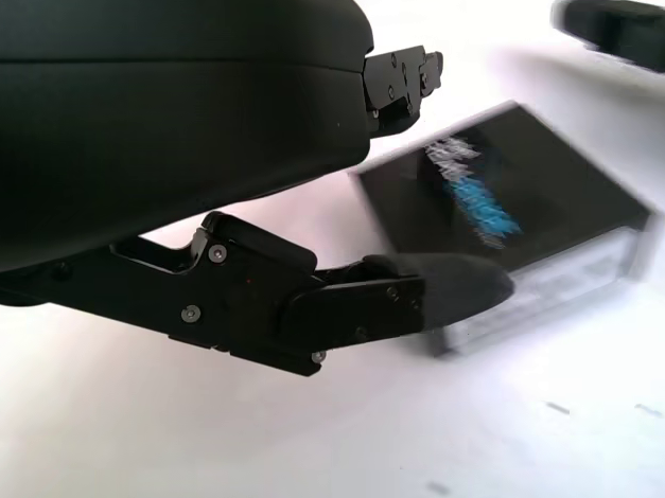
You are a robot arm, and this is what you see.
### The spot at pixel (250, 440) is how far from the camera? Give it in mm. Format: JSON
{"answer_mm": 170}

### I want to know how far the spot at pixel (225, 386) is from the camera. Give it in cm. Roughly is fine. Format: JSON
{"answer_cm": 19}

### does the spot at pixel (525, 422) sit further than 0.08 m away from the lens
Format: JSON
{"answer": true}

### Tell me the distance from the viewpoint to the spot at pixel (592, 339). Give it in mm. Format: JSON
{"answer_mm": 161}

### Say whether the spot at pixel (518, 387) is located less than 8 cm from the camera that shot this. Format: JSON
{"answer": false}

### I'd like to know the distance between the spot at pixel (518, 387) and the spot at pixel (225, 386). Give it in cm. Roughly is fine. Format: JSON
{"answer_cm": 12}

